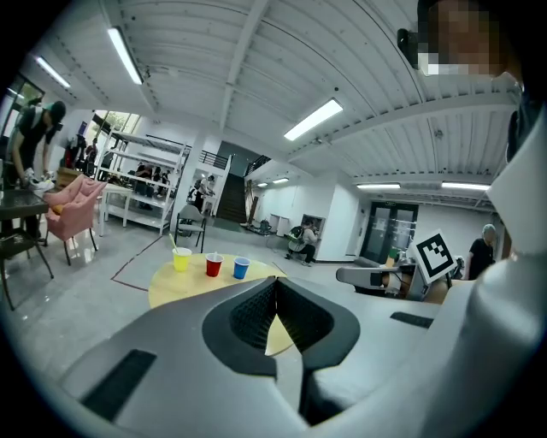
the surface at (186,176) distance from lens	9.0 feet
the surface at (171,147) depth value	7.5 feet
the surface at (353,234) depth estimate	14.9 feet
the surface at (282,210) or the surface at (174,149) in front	the surface at (174,149)
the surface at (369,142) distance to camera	6.9 feet
